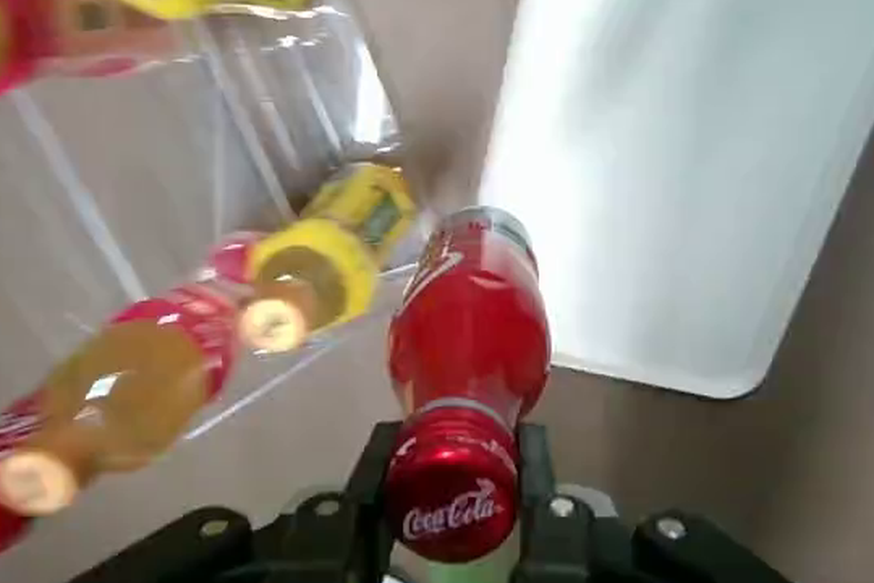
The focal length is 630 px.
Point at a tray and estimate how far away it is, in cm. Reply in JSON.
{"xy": [704, 97], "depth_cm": 45.5}
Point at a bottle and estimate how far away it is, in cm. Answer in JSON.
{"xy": [466, 326], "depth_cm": 17.5}
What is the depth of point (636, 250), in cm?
49.9
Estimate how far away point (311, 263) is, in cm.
32.3
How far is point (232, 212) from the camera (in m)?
0.504
